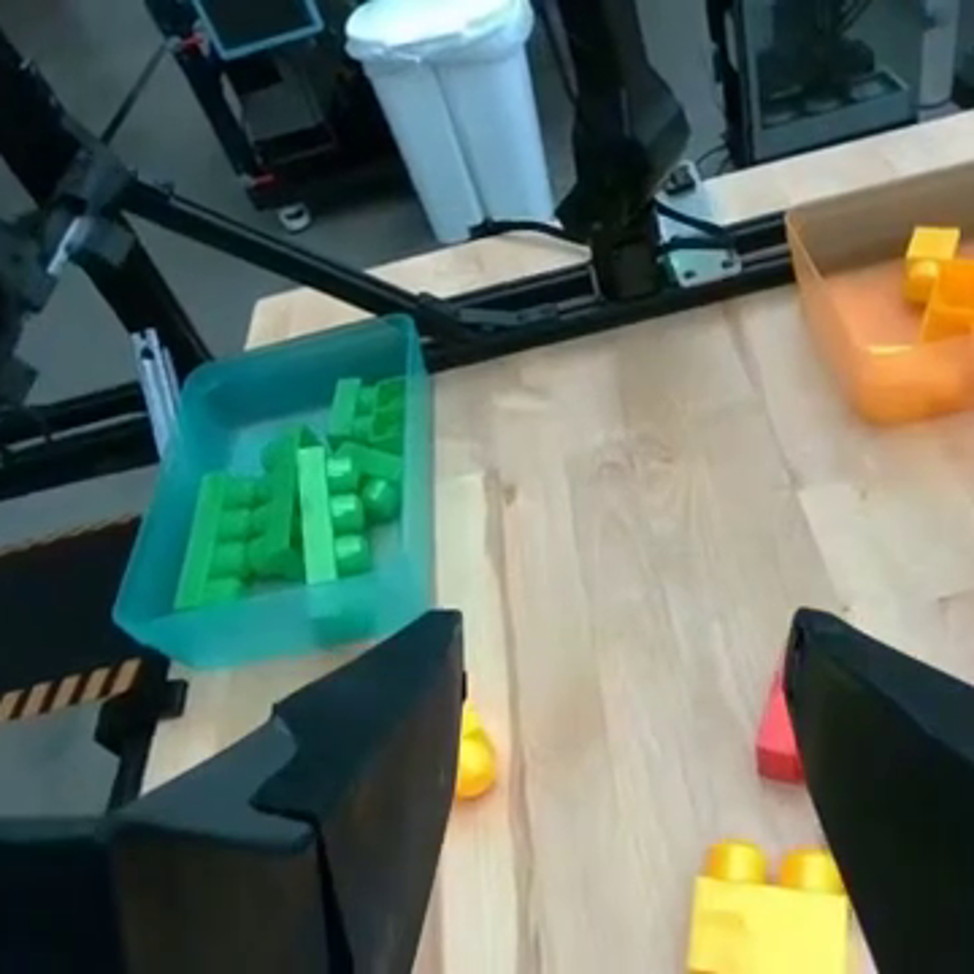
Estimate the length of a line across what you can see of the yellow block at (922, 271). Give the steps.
Actual size ≈ 5.7 cm
Opposite edges: (912, 299), (940, 228)
Apparent size = √((940 − 912)² + (299 − 228)²) = 76 px
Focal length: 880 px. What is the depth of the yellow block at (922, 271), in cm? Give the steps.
Depth = focal length × actual size / apparent size = 880 × 5.7 / 76 = 66.0 cm
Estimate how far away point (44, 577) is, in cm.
197.9
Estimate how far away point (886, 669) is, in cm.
8.7
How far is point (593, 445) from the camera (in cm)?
61.8
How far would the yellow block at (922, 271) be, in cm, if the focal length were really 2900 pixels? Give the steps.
Depth = focal length × actual size / apparent size = 2900 × 5.7 / 76 = 217.5 cm
